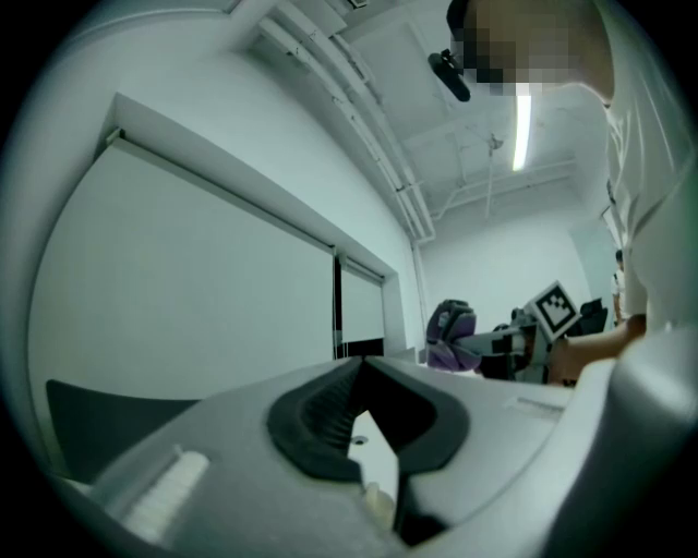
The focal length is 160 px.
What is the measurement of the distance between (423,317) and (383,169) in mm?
2268

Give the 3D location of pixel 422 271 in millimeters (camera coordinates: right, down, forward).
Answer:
(1213, -95, 2855)

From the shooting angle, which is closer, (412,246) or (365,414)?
(365,414)

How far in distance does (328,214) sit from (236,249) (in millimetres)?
551

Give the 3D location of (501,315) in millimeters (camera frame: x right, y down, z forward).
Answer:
(2273, 602, 2044)

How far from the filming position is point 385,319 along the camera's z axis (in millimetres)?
1720

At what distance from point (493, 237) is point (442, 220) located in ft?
3.39

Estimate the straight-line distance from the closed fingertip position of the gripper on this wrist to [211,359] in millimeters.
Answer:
623

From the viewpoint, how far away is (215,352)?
43.4cm

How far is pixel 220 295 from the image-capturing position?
500 millimetres

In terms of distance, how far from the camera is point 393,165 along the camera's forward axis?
5.482ft

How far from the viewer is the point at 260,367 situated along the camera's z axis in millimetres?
552

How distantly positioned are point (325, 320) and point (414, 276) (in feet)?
7.06

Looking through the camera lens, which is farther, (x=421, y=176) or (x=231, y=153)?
(x=421, y=176)

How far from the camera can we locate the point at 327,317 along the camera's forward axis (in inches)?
37.52

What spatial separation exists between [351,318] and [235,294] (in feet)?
2.80

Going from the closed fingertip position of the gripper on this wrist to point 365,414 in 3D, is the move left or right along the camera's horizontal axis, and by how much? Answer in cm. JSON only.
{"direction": "right", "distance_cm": 4.4}

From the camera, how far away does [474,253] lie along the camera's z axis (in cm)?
251.3

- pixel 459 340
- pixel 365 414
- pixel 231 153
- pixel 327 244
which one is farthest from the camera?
pixel 327 244

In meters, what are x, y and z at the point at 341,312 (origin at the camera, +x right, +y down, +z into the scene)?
(-0.097, 0.252, 1.156)

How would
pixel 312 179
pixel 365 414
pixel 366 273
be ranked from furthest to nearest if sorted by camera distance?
pixel 366 273 > pixel 312 179 > pixel 365 414

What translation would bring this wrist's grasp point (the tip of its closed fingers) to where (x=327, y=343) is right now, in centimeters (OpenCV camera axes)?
(-16.8, 33.1, 79.0)

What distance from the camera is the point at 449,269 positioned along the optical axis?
2.70m

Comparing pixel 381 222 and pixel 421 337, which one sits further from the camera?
pixel 421 337

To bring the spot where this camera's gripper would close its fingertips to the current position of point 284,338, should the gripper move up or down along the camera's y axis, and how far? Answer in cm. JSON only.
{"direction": "down", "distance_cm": 22.4}

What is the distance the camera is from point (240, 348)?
51.3 cm

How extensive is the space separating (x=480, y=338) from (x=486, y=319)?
278.2 centimetres
